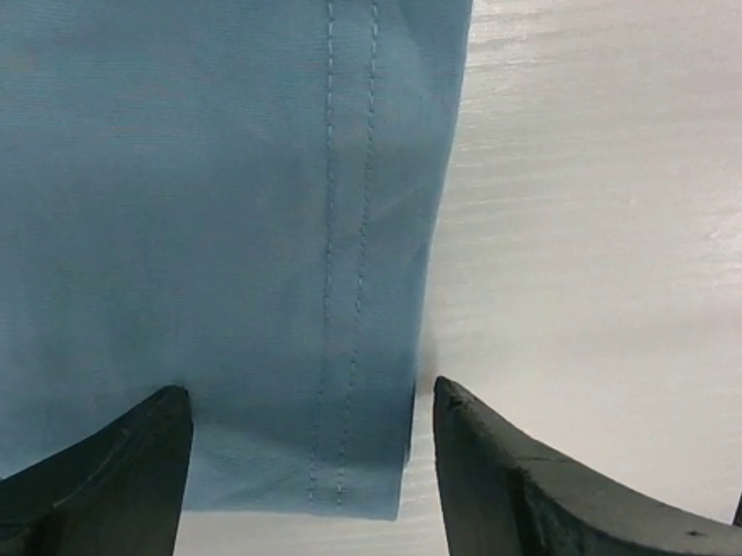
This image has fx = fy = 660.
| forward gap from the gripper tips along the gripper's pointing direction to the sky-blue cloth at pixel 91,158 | 2.1 cm |
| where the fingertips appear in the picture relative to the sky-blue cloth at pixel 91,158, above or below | below |
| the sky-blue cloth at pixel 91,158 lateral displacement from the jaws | 4.2 cm left |
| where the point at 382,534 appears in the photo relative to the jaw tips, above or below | below |
